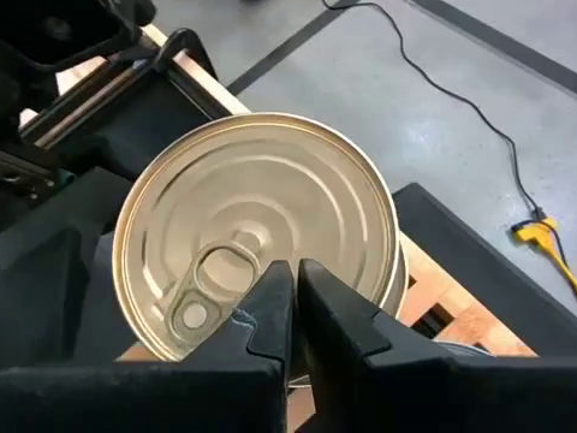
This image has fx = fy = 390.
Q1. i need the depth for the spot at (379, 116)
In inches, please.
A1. 60.4 inches

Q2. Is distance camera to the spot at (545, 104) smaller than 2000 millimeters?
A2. Yes

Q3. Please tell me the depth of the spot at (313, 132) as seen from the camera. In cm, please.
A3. 12.9 centimeters

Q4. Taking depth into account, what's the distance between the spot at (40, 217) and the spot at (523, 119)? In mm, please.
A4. 1632 millimeters

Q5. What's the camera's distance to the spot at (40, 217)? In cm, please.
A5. 15.3 centimeters

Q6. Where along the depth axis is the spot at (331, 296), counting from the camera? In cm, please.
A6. 8.2 centimeters

